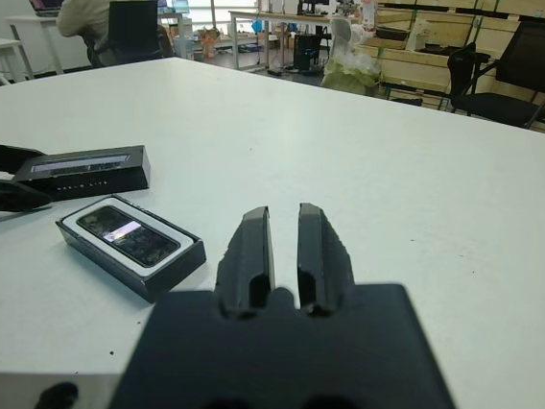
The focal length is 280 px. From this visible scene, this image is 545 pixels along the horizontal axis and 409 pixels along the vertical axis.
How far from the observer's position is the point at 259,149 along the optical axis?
1.288 ft

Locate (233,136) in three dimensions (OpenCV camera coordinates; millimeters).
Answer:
(-57, -99, 431)

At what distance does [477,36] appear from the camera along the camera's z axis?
2.078 m

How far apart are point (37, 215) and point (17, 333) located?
0.131 metres

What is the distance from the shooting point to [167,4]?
364.1cm

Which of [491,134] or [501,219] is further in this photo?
[491,134]

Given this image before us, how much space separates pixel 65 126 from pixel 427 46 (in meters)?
2.767

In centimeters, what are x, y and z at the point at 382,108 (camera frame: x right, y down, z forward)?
(22.4, -19.6, 58.4)

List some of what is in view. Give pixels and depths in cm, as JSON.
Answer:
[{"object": "seated person", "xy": [102, 6], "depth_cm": 192.6}]

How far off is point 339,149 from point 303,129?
0.296ft

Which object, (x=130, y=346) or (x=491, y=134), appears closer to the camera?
(x=130, y=346)

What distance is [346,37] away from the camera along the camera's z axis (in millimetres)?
2408

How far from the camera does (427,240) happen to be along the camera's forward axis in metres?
0.237

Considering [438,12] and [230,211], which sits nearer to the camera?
[230,211]

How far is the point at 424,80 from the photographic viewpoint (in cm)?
226.4

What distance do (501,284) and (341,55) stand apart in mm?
2573

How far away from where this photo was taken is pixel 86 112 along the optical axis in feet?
1.673

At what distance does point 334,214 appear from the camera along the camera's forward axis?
267 millimetres
